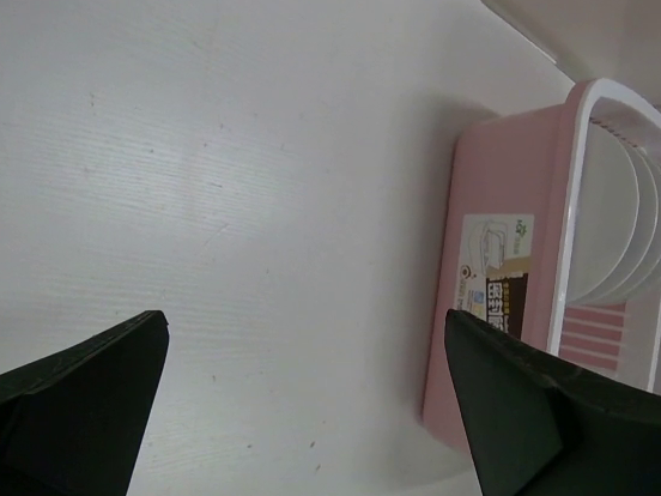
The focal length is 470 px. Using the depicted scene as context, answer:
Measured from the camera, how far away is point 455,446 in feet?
1.56

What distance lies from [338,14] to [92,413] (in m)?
0.39

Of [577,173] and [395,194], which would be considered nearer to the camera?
[577,173]

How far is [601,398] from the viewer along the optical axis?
0.08 metres

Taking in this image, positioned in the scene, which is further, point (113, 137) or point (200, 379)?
point (200, 379)

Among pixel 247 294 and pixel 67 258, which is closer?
pixel 67 258

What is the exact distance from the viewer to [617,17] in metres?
0.56

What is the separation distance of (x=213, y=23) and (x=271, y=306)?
216mm

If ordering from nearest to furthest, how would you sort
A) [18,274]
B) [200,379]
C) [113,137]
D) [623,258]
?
[18,274] → [113,137] → [200,379] → [623,258]

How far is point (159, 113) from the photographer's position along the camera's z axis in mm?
316

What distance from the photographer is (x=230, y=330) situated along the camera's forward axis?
36.2cm

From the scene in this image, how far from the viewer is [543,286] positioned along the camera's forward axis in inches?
15.90

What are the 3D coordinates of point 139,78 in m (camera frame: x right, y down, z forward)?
(-0.125, -0.110, 0.306)

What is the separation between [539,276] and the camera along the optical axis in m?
0.42

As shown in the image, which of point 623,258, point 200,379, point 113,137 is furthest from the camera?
point 623,258

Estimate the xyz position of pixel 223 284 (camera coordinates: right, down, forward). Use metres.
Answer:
(-0.082, 0.028, 0.356)

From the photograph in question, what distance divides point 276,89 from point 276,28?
0.152ft

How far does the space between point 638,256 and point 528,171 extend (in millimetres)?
120

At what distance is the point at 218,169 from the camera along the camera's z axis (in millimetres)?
347

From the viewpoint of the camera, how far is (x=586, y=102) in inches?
15.72

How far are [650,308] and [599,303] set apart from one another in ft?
0.67

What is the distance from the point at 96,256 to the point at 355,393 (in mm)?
273

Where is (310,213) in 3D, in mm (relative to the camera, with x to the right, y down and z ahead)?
(-17, -29, 404)
